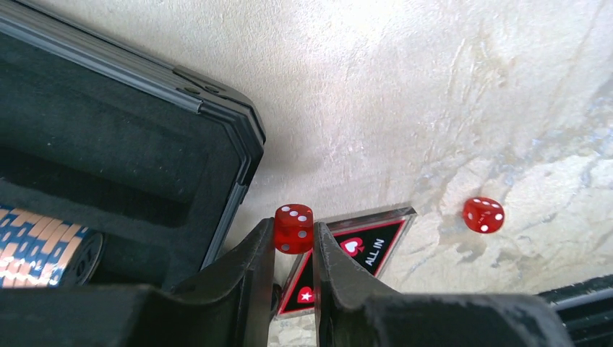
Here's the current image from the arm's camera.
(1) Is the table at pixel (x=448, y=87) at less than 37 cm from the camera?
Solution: Yep
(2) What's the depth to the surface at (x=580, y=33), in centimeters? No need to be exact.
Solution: The camera is 17 cm from the surface at (x=580, y=33).
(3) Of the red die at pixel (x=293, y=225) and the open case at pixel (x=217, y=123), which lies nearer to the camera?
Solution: Looks like the open case.
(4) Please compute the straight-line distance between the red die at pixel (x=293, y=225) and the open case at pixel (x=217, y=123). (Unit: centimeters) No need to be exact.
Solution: roughly 6 cm
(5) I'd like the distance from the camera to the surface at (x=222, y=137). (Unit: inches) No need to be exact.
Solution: Roughly 5 in from the viewpoint.
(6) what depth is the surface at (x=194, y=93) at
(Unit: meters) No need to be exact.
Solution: Somewhere near 0.11 m.
